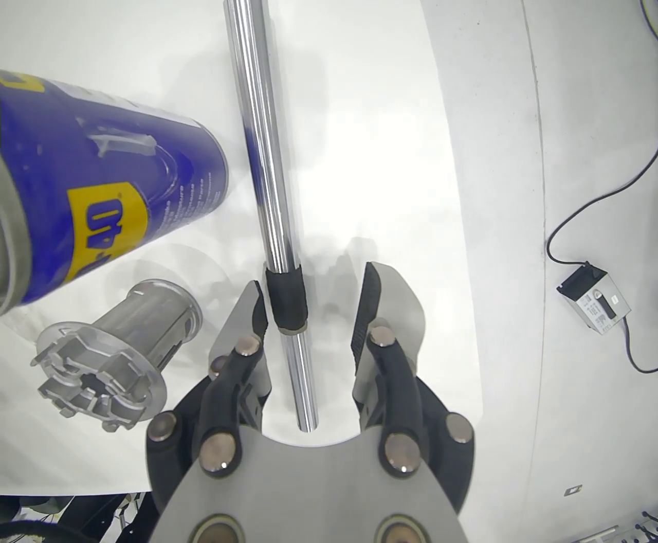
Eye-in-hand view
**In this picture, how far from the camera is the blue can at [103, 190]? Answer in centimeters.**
4.8

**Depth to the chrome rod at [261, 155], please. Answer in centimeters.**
9.9

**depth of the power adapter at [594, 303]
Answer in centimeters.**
75.2

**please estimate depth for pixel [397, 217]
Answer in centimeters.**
12.4

